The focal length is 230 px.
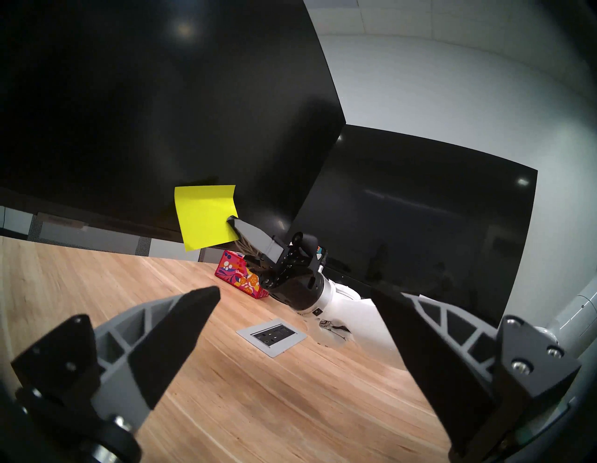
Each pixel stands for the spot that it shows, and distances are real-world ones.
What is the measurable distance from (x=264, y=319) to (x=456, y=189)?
3.896 ft

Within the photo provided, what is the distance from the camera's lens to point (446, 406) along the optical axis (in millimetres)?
56

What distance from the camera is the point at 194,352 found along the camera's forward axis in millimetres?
406

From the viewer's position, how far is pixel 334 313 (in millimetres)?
351

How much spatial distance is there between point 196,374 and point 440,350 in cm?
41.2

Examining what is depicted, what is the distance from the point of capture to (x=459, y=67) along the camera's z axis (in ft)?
4.526

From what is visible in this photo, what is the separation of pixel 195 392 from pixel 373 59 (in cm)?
229.4

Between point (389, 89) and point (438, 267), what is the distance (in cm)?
133.0

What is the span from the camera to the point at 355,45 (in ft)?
5.893

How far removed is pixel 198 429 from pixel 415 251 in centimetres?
123.8

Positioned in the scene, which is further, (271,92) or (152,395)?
(271,92)

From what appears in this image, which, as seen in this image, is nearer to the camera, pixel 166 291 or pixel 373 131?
pixel 166 291

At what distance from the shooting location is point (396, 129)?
1.505 meters

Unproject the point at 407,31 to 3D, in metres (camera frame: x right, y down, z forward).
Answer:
(0.908, -1.634, 1.552)

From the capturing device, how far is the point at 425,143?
1268 millimetres

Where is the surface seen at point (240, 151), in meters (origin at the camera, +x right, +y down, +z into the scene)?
(-0.077, -0.106, 0.300)

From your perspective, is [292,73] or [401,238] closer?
[292,73]

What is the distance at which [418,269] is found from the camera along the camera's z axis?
1.180 meters

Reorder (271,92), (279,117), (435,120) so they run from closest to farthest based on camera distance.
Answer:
(271,92), (279,117), (435,120)

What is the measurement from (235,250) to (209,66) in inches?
10.53

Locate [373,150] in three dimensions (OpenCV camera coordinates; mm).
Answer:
(479, -499, 1391)

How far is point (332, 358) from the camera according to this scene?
2.082 feet

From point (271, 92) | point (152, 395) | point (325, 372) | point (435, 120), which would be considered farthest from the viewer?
point (435, 120)
